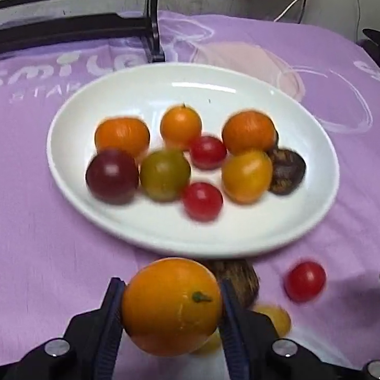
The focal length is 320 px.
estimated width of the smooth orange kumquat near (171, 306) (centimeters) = 3
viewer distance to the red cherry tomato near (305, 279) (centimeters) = 19
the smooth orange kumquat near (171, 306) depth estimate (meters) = 0.10
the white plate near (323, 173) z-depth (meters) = 0.26
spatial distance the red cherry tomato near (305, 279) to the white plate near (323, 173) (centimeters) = 11
